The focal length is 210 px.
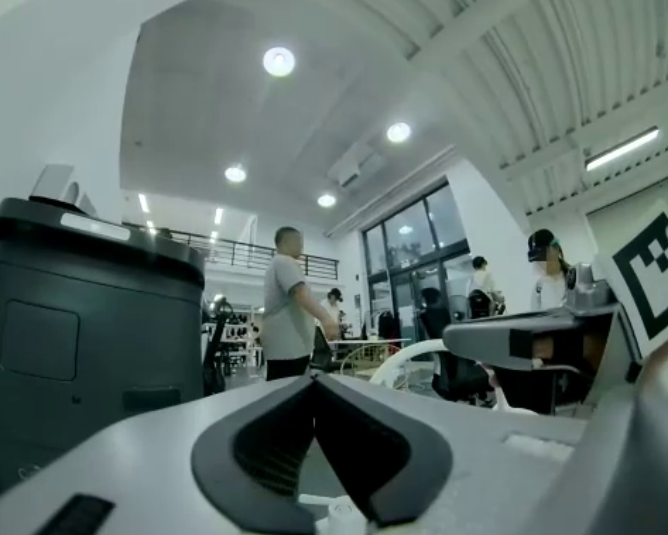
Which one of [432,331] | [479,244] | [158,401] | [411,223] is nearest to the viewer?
[158,401]

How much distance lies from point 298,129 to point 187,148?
8.277 feet

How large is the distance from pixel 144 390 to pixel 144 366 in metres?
0.05

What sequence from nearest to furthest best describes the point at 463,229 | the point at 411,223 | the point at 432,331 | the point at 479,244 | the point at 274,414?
the point at 274,414 → the point at 432,331 → the point at 479,244 → the point at 463,229 → the point at 411,223

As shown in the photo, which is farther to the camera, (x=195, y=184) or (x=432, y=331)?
(x=195, y=184)

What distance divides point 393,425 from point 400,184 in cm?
576.5

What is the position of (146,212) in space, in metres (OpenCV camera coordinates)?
(-4.711, -1.426, 4.145)

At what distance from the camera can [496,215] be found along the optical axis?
3.58 m

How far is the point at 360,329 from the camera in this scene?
224.74 inches

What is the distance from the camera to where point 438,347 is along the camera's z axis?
0.26 metres

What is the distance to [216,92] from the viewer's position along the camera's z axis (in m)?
2.91

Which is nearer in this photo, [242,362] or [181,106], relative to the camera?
[181,106]

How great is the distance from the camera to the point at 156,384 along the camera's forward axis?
29.8 centimetres

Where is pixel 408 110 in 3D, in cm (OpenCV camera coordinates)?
(152.5, -307.8, 358.4)

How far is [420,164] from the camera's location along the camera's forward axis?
4787 mm

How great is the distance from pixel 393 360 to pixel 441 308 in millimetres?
1333

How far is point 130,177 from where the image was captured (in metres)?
3.76

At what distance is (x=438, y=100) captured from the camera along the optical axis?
131.7 centimetres

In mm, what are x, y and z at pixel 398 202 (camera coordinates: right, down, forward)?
(1729, -1712, 5440)

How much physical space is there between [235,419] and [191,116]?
16.882 ft

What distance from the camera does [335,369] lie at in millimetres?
2607

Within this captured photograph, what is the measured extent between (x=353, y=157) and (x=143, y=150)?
490.5 cm
